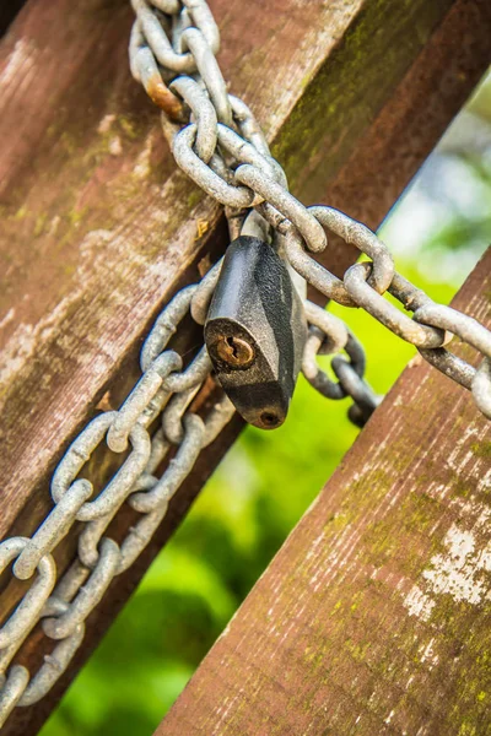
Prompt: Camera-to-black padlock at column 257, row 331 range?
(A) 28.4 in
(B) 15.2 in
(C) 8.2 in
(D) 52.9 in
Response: B

